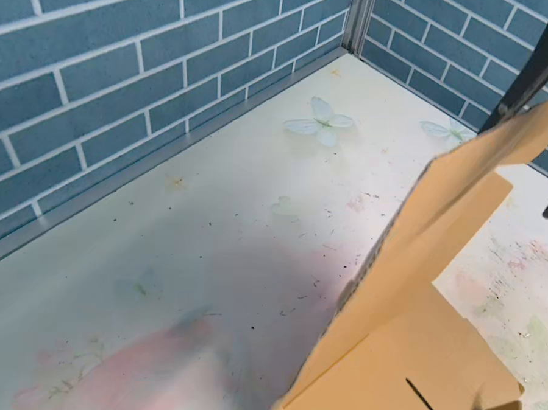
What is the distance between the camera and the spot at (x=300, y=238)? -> It's roughly 50.2 cm from the lens.
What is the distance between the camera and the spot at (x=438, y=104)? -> It's roughly 79.0 cm from the lens.
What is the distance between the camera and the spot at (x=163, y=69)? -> It's roughly 53.1 cm from the lens.
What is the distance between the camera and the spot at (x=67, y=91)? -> It's roughly 44.9 cm from the lens.
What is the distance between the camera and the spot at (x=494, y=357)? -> It's roughly 37.5 cm from the lens.
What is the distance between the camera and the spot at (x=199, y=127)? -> It's roughly 60.8 cm from the lens.
